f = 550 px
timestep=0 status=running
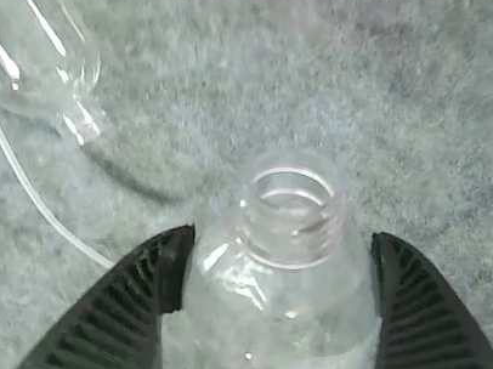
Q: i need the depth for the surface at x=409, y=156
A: 23.1 cm.
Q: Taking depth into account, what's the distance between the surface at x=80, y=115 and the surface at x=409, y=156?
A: 14.2 cm.
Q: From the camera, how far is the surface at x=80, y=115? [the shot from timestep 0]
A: 23.8 cm.
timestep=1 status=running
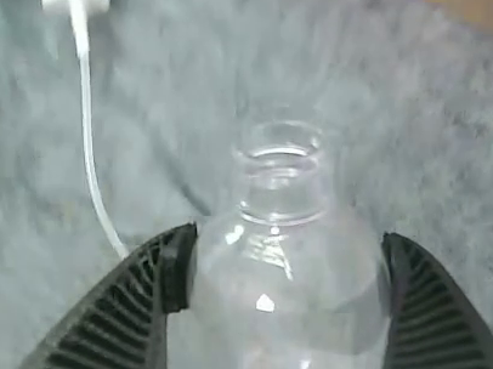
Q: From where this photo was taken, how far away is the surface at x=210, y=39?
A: 23.5 cm.
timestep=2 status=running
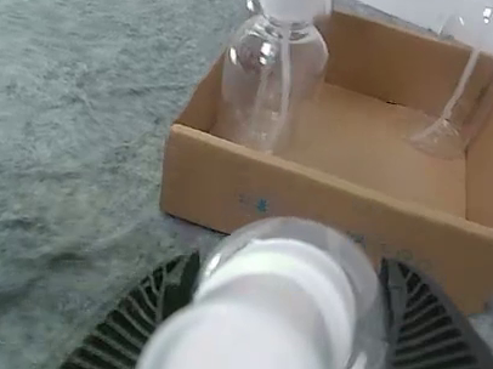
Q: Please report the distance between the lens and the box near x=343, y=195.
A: 22.3 cm.
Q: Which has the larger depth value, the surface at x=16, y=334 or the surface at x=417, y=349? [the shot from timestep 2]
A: The surface at x=16, y=334.
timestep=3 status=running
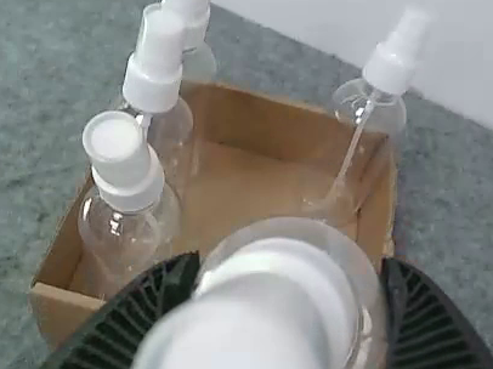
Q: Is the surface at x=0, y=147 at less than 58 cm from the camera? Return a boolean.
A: True
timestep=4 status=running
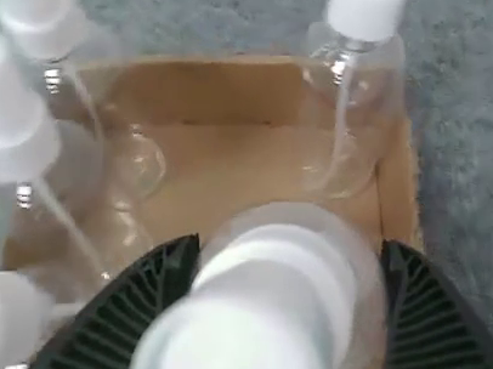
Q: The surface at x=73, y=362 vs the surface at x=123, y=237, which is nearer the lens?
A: The surface at x=73, y=362.
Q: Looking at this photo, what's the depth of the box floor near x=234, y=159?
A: 30.3 cm.
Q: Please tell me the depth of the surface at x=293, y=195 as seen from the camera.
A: 29.3 cm.
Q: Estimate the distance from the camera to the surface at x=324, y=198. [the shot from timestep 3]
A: 36.5 cm.
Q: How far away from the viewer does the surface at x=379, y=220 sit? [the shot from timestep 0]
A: 23.9 cm.
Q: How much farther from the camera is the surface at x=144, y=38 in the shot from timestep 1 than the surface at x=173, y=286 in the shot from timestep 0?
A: 10.9 cm.
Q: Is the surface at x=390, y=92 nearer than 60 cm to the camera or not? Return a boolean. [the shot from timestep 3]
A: True
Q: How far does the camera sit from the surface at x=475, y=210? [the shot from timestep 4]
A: 28.8 cm.
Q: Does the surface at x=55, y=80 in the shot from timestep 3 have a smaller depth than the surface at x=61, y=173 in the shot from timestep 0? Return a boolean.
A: False
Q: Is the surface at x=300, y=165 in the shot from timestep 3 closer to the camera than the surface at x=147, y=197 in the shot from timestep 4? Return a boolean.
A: False
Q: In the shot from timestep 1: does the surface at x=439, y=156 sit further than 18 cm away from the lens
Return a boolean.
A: True
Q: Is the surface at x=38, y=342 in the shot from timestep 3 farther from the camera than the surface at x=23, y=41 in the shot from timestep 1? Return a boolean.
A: True
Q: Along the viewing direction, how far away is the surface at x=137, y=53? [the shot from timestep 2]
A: 36.8 cm.
